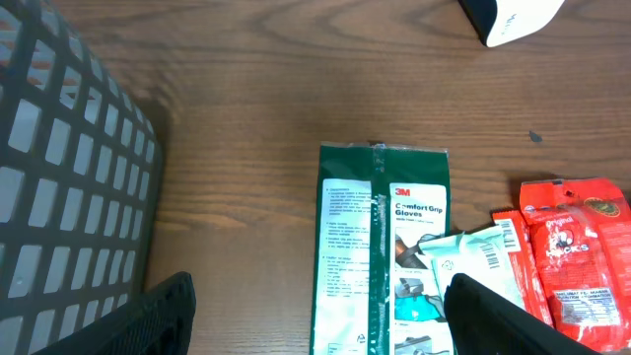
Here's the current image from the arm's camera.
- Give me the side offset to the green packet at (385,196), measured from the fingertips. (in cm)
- right 6.9 cm
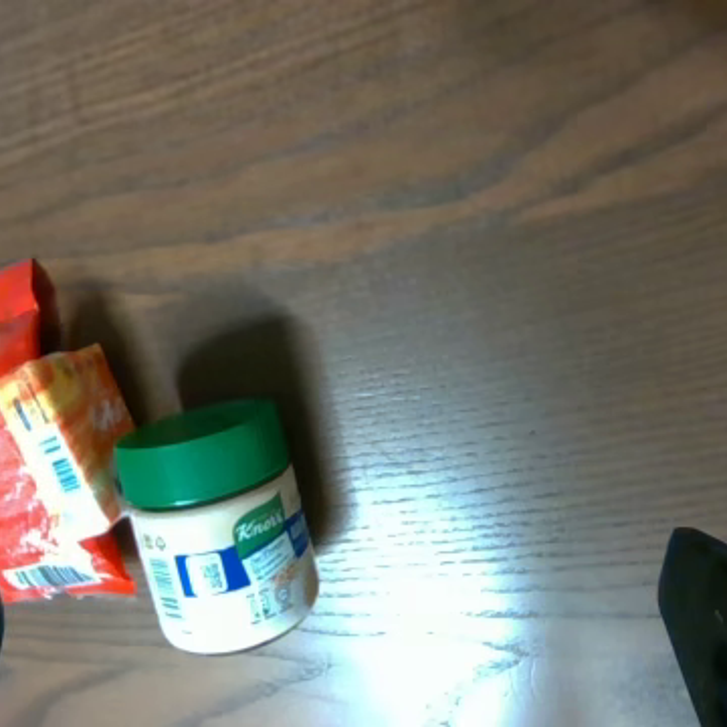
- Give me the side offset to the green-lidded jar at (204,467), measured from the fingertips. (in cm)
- left 3.9 cm
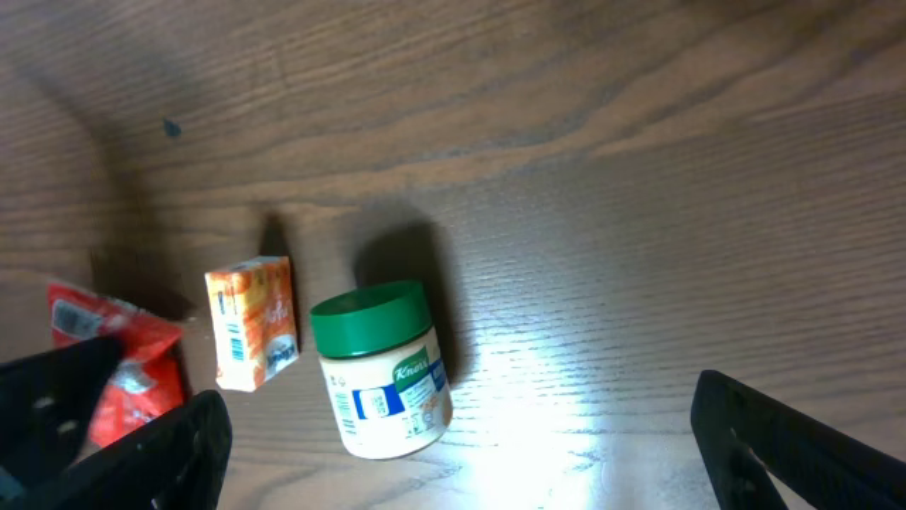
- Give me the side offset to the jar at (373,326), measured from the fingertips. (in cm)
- left 3.9 cm
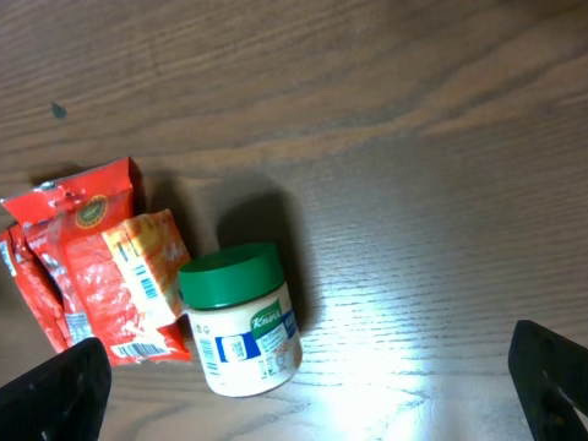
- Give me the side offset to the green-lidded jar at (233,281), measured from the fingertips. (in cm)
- left 3.9 cm
